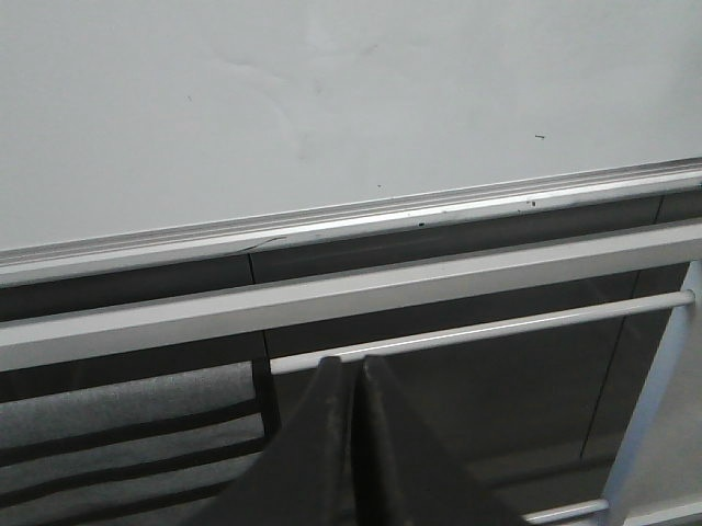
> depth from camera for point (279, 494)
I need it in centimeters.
6.6 cm
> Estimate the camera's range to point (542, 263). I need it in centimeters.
32.2 cm
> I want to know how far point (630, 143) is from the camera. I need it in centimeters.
29.1 cm
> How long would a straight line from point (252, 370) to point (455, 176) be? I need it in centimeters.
16.9 cm
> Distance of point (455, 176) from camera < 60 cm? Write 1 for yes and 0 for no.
1
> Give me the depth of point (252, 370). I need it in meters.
0.333 m
